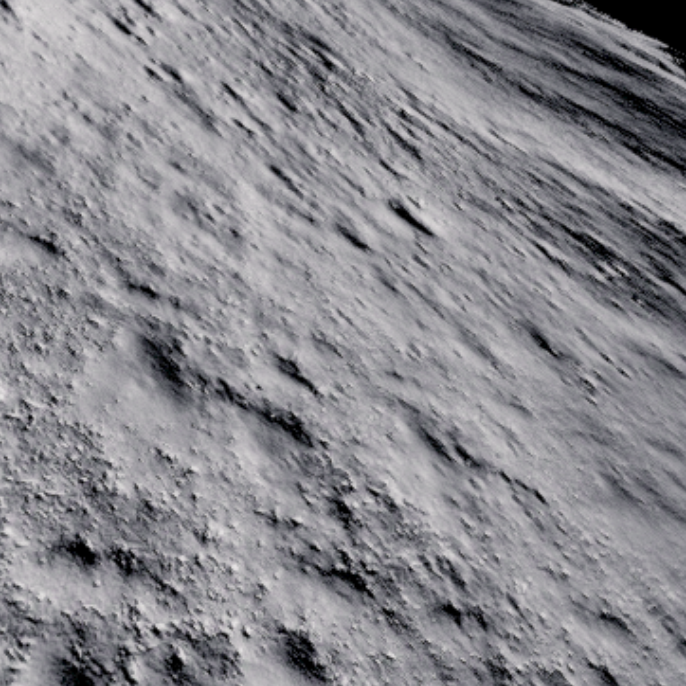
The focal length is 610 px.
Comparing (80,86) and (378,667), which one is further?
(80,86)

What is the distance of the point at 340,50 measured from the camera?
1067 inches

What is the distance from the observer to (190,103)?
1443 centimetres

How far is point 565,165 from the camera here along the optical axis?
30.0 m

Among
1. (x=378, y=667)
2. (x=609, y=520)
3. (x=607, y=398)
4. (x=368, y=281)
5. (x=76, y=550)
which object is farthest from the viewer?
(x=607, y=398)

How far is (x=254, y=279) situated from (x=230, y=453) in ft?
12.7

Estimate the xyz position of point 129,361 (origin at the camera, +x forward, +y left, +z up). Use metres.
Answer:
(7.55, 2.60, -0.24)

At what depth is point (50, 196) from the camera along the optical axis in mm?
9184

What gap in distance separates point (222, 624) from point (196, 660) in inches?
16.6

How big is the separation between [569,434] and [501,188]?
13182mm

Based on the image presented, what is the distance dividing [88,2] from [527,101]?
30.3 meters

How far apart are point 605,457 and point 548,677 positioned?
17.7ft

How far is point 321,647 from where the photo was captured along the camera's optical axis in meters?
5.95

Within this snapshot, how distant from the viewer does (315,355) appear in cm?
952

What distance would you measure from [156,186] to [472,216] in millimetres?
10449

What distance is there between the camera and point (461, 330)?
41.0ft

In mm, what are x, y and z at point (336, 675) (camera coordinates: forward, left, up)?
(5794, 57, -3277)

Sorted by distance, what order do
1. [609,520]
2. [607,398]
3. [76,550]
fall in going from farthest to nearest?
[607,398], [609,520], [76,550]

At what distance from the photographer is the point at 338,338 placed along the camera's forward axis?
33.4ft

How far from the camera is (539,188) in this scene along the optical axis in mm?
24572

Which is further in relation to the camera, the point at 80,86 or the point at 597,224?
the point at 597,224

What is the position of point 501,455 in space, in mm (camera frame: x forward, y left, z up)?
(9803, -2618, -1878)

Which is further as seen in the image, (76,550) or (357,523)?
(357,523)
